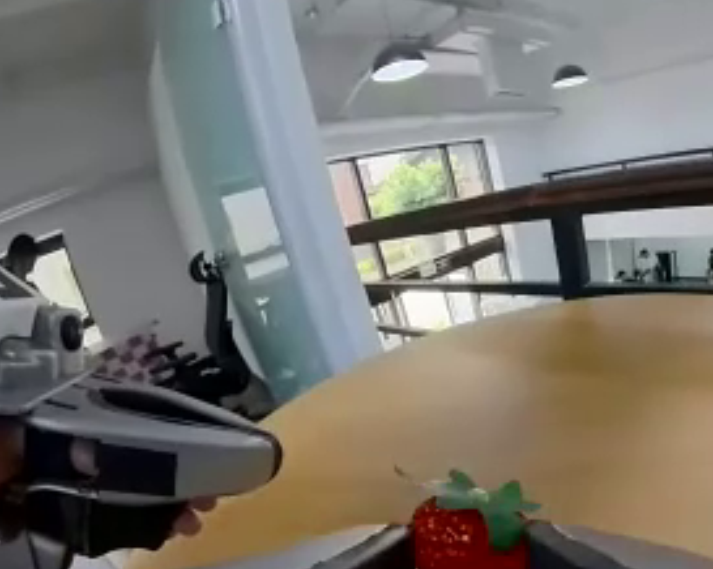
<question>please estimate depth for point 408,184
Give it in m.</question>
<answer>6.095 metres</answer>
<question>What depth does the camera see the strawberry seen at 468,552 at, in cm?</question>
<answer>8.7 centimetres</answer>
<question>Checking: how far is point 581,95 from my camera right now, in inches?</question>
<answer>235.9 inches</answer>
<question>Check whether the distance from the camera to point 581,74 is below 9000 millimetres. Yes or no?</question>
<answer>Yes</answer>
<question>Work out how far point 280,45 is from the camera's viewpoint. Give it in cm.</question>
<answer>123.1 centimetres</answer>
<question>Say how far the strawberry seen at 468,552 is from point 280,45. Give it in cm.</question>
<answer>144.5 centimetres</answer>
